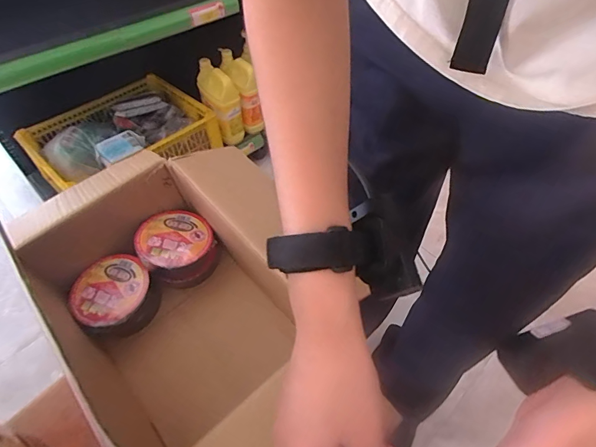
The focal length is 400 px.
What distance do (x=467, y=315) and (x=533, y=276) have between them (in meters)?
0.10

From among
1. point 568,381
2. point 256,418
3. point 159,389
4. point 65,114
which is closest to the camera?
point 568,381

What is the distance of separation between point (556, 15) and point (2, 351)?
3.798 ft

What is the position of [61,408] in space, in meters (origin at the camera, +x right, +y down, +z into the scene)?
(-0.274, 0.215, 0.477)

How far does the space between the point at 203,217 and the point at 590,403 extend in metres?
0.48

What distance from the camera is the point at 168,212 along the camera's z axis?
560 mm

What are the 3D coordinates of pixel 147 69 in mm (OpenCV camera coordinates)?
(-455, -464, 1230)

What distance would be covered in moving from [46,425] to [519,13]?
627mm

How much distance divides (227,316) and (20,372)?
0.62 meters

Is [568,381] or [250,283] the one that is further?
[250,283]

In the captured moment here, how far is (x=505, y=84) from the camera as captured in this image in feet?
1.12

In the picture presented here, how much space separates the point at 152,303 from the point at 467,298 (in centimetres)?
40.0

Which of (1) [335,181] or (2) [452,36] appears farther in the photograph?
(2) [452,36]

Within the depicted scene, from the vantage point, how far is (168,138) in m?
1.03

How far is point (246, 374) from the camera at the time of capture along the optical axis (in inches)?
22.77

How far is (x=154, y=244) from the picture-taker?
51.8 cm

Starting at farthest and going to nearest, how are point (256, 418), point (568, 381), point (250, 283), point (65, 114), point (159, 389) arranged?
point (65, 114) → point (250, 283) → point (159, 389) → point (256, 418) → point (568, 381)

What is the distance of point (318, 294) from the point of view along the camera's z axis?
0.23 meters

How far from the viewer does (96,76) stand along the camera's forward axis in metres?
1.18

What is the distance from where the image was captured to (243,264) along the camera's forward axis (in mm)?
604

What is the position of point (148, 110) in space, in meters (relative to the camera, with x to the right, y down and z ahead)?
(-0.415, -0.313, 1.130)

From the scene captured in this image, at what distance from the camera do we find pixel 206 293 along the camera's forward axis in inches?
22.31
